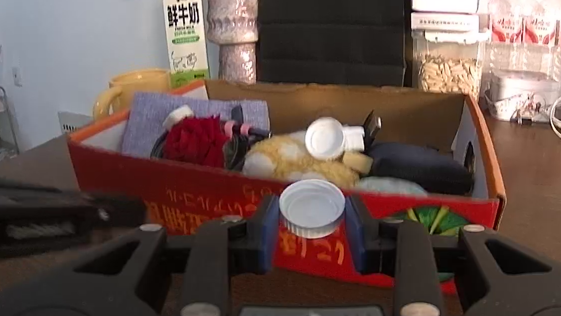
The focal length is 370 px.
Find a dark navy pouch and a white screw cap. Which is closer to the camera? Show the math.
Dark navy pouch: pixel (417, 168), depth ≈ 23.8 cm
White screw cap: pixel (311, 209), depth ≈ 13.6 cm
Depths: 13.6 < 23.8
Answer: white screw cap
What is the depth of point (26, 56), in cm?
118.2
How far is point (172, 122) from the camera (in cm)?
30.4
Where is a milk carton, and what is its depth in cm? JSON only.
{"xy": [184, 29], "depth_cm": 63.5}
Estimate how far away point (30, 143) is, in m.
1.35
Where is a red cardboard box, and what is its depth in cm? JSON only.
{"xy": [231, 195], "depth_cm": 21.9}
